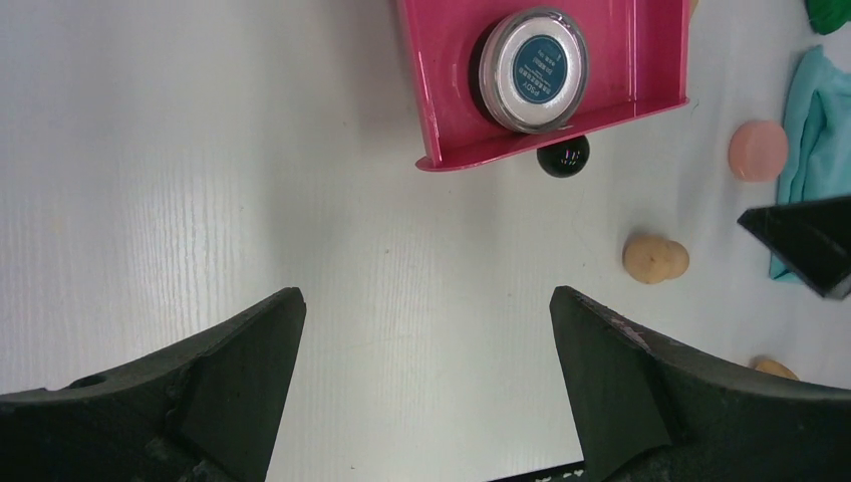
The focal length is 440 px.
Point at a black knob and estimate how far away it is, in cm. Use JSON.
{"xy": [562, 158], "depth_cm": 24.7}
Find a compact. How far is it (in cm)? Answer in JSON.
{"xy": [533, 65], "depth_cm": 22.5}
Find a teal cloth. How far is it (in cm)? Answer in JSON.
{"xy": [817, 121], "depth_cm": 40.3}
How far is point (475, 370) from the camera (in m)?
0.32
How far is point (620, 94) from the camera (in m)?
0.28
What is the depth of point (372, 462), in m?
0.30
